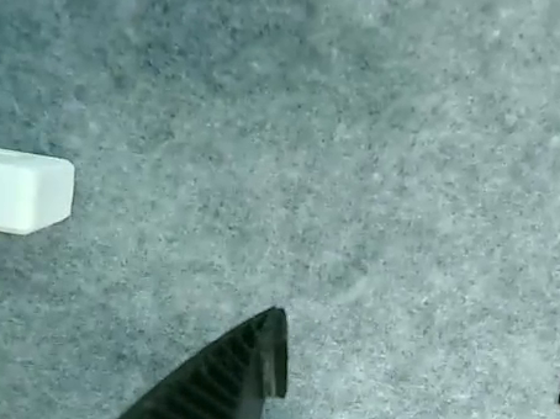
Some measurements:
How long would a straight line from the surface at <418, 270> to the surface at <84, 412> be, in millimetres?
135 mm
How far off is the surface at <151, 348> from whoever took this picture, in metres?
0.208 m
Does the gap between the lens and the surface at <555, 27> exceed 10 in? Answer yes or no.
no
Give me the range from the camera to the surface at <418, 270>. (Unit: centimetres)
19.6 cm
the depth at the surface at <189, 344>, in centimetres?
20.7 cm
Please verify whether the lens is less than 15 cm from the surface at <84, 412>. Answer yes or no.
no
